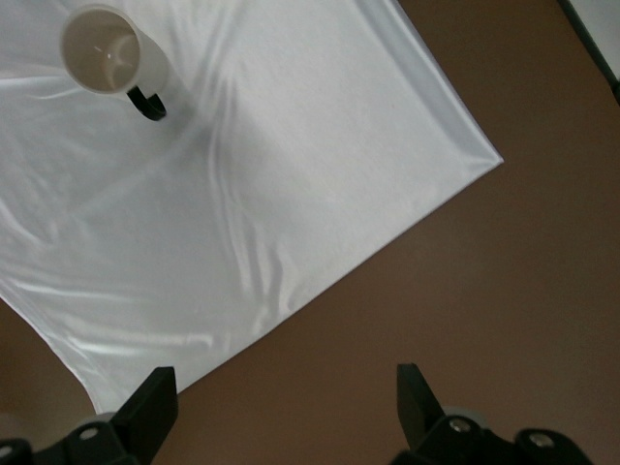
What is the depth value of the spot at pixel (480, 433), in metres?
0.100 metres
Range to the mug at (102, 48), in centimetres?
45.9 centimetres
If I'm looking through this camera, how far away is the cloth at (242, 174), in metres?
0.519 metres
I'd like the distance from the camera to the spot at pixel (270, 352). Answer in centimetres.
56.5 centimetres
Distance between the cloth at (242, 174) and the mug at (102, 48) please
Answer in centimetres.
22.8 centimetres
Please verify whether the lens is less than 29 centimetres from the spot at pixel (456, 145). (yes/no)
no
